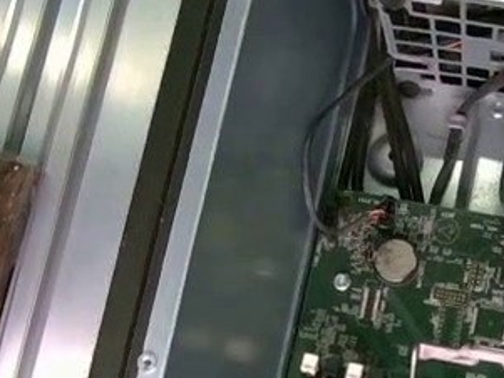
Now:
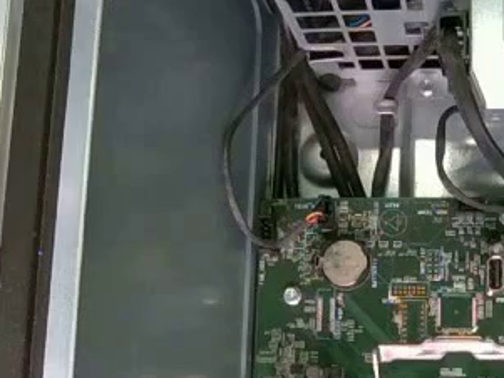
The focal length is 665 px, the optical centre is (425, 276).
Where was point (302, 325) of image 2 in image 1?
[346, 310]
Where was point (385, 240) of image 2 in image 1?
[436, 245]
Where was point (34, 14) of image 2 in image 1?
[189, 10]
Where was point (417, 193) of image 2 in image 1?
[472, 206]
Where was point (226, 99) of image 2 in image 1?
[317, 93]
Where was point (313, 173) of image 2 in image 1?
[378, 170]
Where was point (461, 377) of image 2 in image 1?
out of view
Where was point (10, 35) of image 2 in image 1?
out of view
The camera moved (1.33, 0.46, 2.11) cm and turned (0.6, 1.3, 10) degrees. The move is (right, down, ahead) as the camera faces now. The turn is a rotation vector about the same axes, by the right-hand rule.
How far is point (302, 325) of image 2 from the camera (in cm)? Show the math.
In image 1: (346, 310)
Lens distortion: small
Corrected for the turn = (346, 310) rotated by (-0.6, -1.3, -10) degrees = (338, 332)
Parallax in x = 338 - 302 = 36 px
Pixels from centre = 338 - 425 = -87 px
Depth = (focal length · move right - pixels from centre · move ahead) / parallax = (665 · 1.33 - (-87) · 2.11) / 36 = (884.45 - (-183.57)) / 36 = 1068.02 / 36 = 29.7 cm
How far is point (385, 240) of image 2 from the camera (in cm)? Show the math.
In image 1: (436, 245)
Lens distortion: small
Corrected for the turn = (436, 245) rotated by (-0.6, -1.3, -10) degrees = (416, 252)
Parallax in x = 416 - 385 = 31 px
Pixels from centre = 416 - 425 = -9 px
Depth = (focal length · move right - pixels from centre · move ahead) / parallax = (665 · 1.33 - (-9) · 2.11) / 31 = (884.45 - (-18.99)) / 31 = 903.44 / 31 = 29.1 cm
